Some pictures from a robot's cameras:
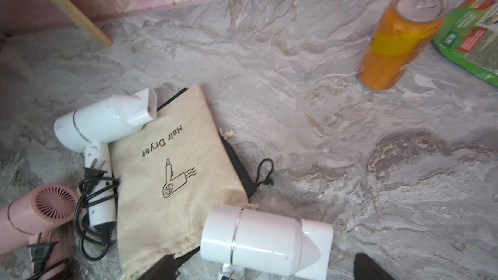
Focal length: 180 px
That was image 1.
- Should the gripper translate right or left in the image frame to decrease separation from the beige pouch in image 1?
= left
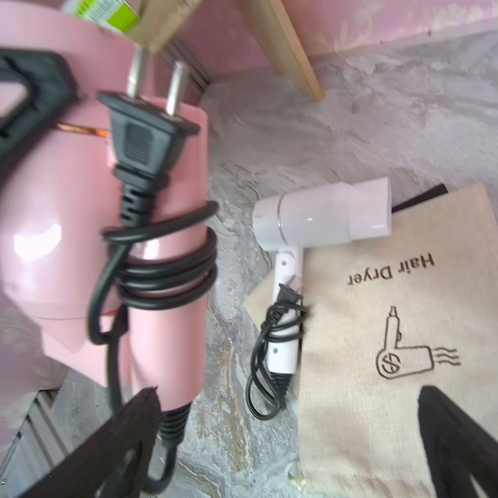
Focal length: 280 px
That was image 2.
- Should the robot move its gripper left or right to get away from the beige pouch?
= left
